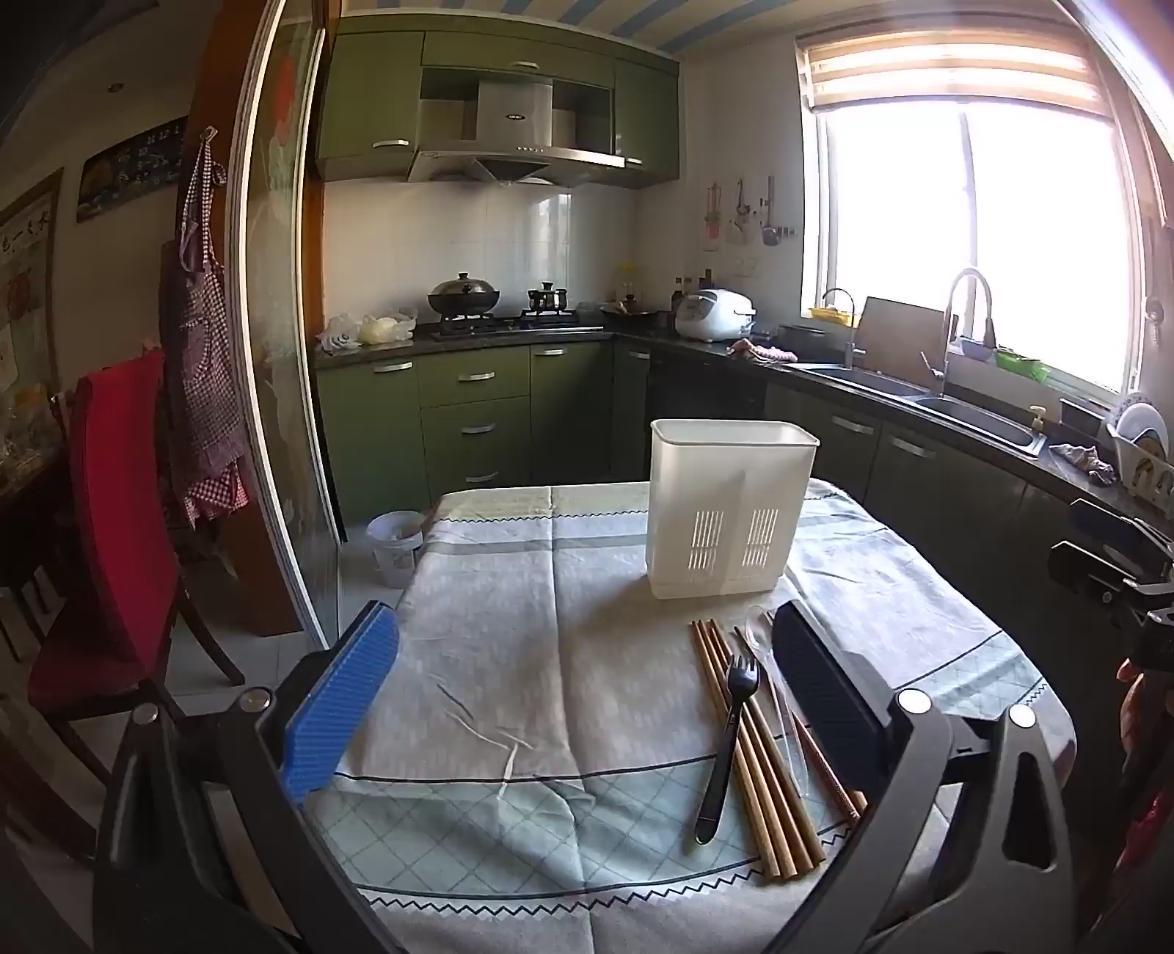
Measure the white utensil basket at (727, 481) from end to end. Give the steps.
Real span ≈ 16.4 cm
Opposite edges: (728, 593), (735, 420)
Span in the image = √((735 - 728)² + (593 - 420)²) = 173 px
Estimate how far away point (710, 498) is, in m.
0.365
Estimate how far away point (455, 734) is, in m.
0.268
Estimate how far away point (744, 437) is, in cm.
40.4
